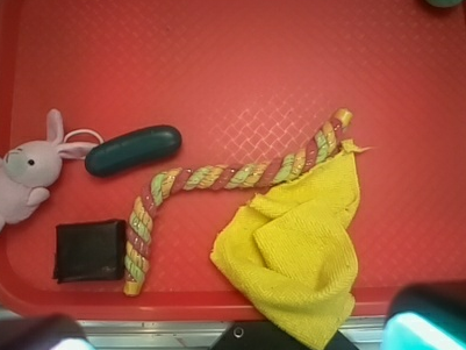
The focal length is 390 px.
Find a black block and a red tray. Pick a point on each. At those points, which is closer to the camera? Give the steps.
Black block: pixel (90, 250), depth ≈ 26.1 cm
Red tray: pixel (239, 9), depth ≈ 29.8 cm
Depths: 26.1 < 29.8
Closer: black block
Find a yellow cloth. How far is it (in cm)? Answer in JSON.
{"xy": [292, 252], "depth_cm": 25.9}
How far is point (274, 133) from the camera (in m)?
0.29
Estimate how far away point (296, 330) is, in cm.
24.9
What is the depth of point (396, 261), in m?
0.28
